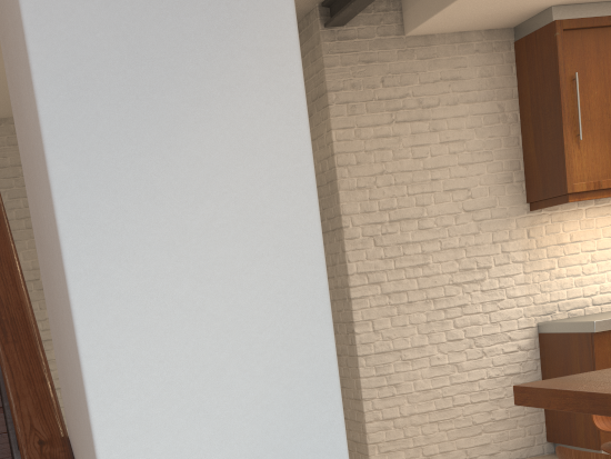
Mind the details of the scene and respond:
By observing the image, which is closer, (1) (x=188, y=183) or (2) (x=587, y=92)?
(1) (x=188, y=183)

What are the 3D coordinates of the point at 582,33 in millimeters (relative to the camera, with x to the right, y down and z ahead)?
(1673, -1130, 6580)

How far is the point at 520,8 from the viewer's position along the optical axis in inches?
254

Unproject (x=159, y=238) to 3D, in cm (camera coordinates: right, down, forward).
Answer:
(-24, 1, 163)

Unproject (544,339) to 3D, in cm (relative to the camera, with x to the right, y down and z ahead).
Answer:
(162, 74, 673)

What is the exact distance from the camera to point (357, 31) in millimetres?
6545

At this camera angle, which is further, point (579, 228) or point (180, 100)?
point (579, 228)

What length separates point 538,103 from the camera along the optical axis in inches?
263

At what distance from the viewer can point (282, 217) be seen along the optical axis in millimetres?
1708

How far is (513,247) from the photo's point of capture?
22.3ft

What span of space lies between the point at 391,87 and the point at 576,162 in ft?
4.08

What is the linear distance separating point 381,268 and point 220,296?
485cm

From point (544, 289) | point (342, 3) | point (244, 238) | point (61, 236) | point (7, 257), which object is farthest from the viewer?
point (544, 289)

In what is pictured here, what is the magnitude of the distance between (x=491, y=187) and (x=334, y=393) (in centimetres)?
522

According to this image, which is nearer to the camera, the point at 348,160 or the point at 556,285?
the point at 348,160

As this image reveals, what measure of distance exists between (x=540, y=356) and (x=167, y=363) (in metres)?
5.53

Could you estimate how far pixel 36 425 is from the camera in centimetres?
198

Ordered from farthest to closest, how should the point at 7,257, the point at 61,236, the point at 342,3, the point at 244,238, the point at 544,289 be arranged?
the point at 544,289, the point at 342,3, the point at 7,257, the point at 244,238, the point at 61,236

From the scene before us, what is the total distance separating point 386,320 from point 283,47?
4812 mm

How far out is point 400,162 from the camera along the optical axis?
6.57 metres

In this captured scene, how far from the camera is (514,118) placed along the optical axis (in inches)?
271

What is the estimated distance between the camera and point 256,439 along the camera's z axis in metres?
1.65

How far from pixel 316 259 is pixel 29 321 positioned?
88 cm
